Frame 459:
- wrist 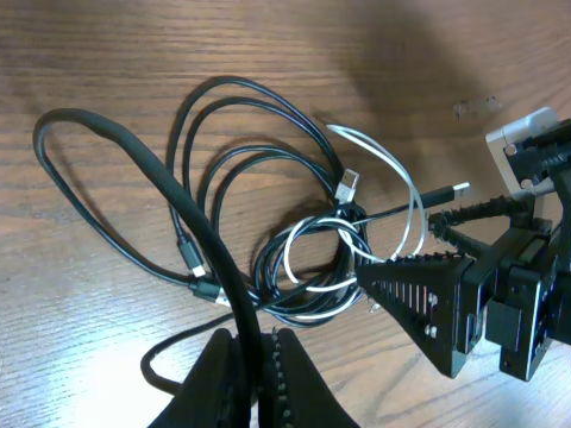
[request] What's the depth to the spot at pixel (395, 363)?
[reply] 14.8 in
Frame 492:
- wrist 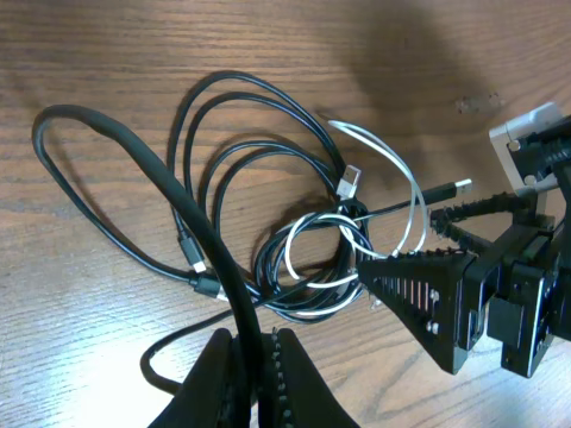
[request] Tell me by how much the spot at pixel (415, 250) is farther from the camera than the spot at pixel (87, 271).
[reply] 5.6 in
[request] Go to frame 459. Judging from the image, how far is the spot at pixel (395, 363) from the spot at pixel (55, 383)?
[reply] 11.4 in
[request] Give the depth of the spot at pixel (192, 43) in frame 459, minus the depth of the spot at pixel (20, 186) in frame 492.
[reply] 2.2 in
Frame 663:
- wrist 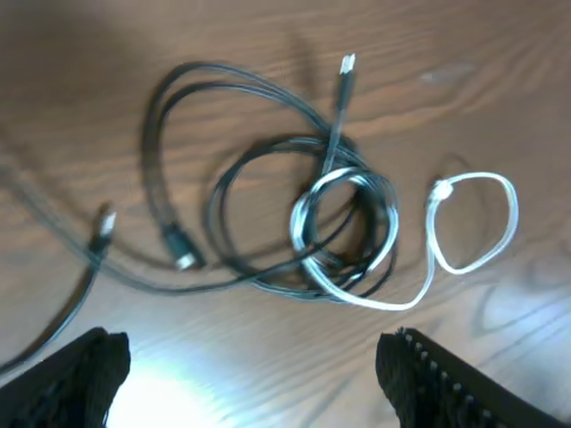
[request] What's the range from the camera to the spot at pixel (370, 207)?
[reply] 13.9 in
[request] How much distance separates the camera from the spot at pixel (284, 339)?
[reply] 12.0 in
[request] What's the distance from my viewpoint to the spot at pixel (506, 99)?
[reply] 18.0 in
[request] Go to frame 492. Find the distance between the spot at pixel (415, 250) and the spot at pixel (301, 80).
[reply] 7.6 in
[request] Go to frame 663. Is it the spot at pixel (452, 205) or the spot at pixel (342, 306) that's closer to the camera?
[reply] the spot at pixel (342, 306)
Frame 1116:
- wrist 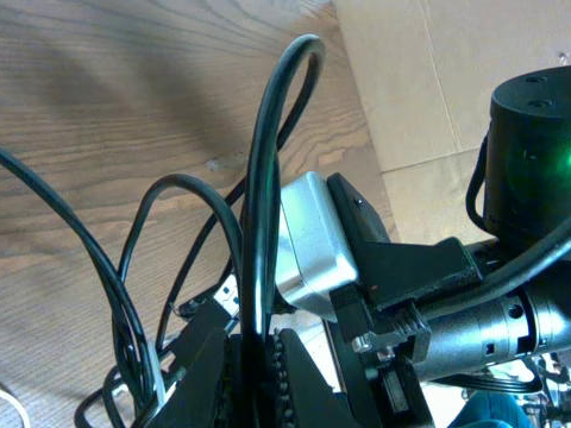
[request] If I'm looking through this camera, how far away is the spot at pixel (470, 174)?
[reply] 32.9 in
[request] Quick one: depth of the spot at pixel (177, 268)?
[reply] 16.0 in
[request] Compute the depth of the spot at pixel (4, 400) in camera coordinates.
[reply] 10.3 in
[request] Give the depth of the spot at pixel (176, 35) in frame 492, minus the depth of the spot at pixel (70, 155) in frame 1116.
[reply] -2.3 in
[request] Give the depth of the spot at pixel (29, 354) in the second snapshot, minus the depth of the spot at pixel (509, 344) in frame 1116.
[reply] 2.3 in
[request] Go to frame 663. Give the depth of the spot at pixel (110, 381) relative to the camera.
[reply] 3.7 in
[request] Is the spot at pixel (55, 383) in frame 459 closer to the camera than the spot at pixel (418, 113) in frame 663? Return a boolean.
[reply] true
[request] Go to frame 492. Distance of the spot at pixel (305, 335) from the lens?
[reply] 12.8 in
